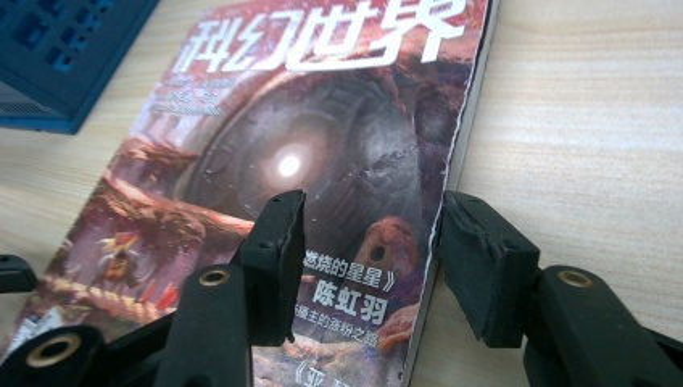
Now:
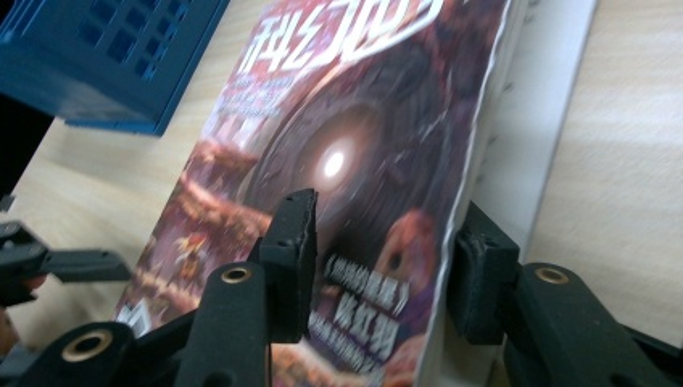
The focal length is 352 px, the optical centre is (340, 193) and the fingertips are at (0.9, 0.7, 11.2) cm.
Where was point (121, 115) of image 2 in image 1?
[24, 108]
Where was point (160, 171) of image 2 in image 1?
[74, 171]
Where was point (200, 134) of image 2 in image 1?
[128, 131]
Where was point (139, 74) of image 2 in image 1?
[50, 64]
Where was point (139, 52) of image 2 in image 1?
[53, 40]
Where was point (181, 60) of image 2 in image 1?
[103, 55]
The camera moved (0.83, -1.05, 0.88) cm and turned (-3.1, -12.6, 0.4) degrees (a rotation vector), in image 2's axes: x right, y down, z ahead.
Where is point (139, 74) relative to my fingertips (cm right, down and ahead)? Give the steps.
In image 1: (50, 64)
Lens distortion: small
Corrected for the turn = (50, 64) rotated by (3.1, 12.6, -0.4) degrees = (157, 63)
Disparity in x = 157 - 139 = 18 px
Pixels from centre = 157 - 340 = -183 px
Depth = (focal length * move right - pixels from centre * move ahead) / disparity = (352 * 0.83 - (-183) * 0.88) / 18 = (292.16 - (-161.04)) / 18 = 453.2 / 18 = 25.2 cm
Right of the camera: about -14.6 cm
Down from the camera: about -8.6 cm
Offset = (right, down, depth) - fingertips = (-14.6, -8.6, 25.2) - (0.9, 0.7, 11.2) = (-15.5, -9.3, 14.0) cm
Between the fingers? no
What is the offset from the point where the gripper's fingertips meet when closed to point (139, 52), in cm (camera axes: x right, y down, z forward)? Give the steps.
In image 1: (53, 40)
Lens distortion: small
Corrected for the turn = (53, 40) rotated by (3.1, 12.6, -0.4) degrees = (158, 41)
Disparity in x = 158 - 139 = 19 px
Pixels from centre = 158 - 340 = -182 px
Depth = (focal length * move right - pixels from centre * move ahead) / disparity = (352 * 0.83 - (-182) * 0.88) / 19 = (292.16 - (-160.16)) / 19 = 452.32 / 19 = 23.8 cm
Right of the camera: about -13.8 cm
Down from the camera: about -9.6 cm
Offset = (right, down, depth) - fingertips = (-13.8, -9.6, 23.8) - (0.9, 0.7, 11.2) = (-14.7, -10.3, 12.6) cm
Between the fingers? no
